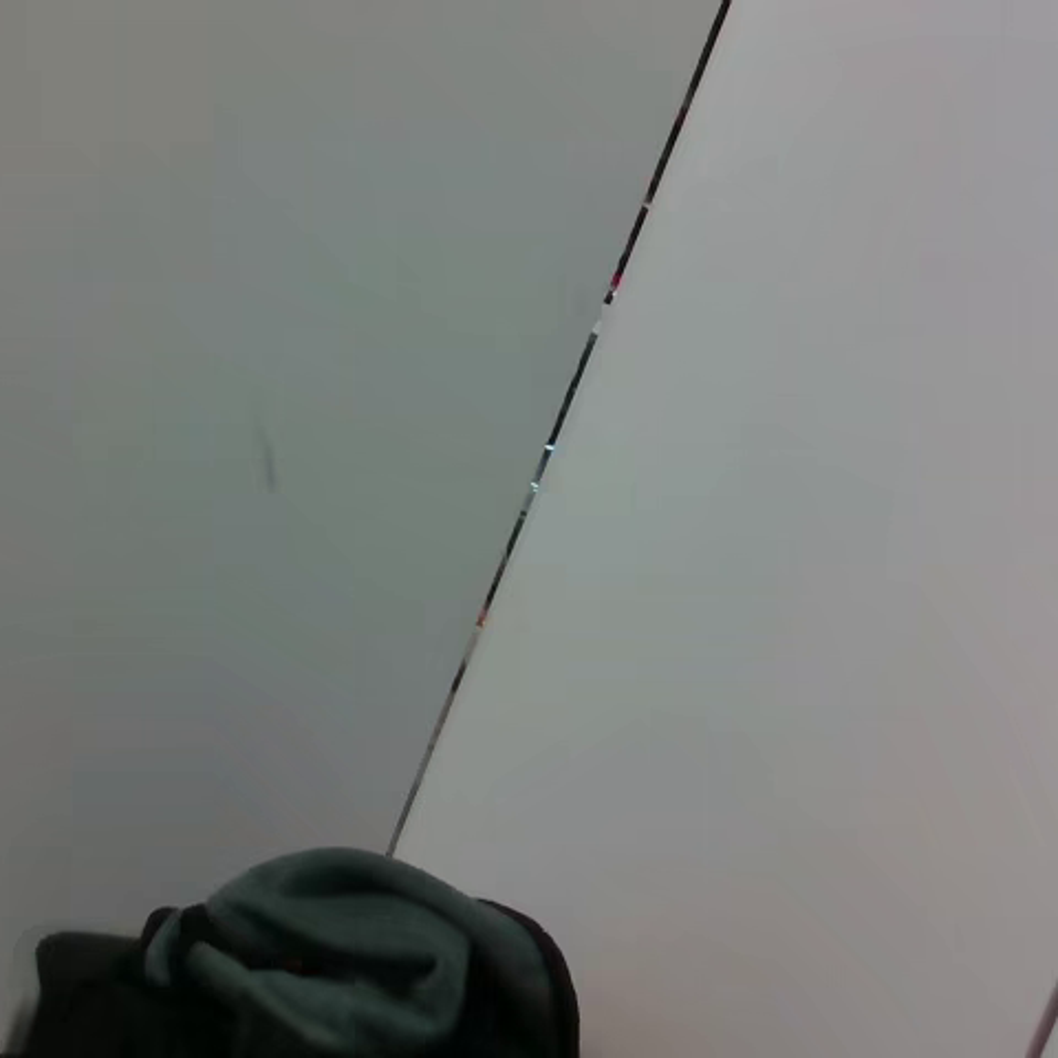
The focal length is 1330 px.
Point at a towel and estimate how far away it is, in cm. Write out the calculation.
Position in the image: (329, 959)
Endpoints: (36, 953), (560, 953)
Size in pixels = 560 - 36 = 524 px
Real size ≈ 22.0 cm
Depth = focal length * real size / size in pixels = 1330 * 22.0 / 524 = 55.8 cm
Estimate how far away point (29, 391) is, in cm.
66.4
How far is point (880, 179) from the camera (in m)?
0.646
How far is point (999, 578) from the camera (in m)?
0.540
